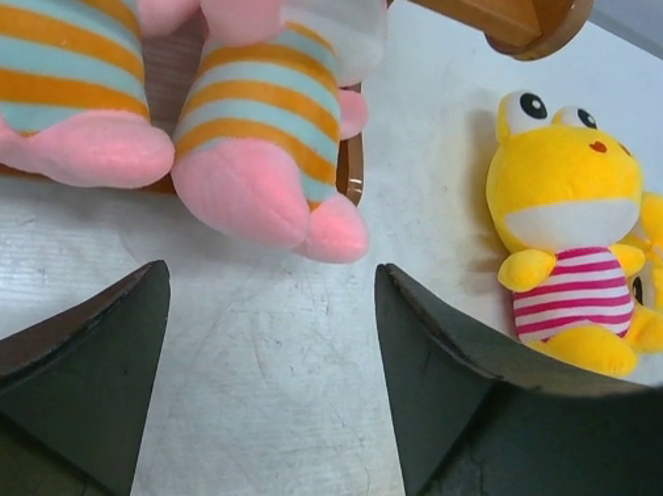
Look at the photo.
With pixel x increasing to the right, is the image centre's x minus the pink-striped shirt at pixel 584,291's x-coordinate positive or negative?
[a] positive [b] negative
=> [b]
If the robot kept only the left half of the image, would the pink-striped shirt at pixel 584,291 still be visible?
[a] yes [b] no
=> [b]
